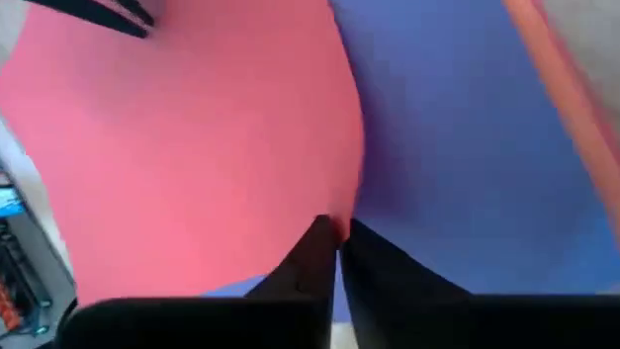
farther of the surface at x=408, y=82 and the surface at x=183, y=309:
the surface at x=408, y=82
range to the surface at x=515, y=40:
8.4 centimetres
spatial distance the surface at x=315, y=169 to the surface at x=111, y=118:
13.6 centimetres
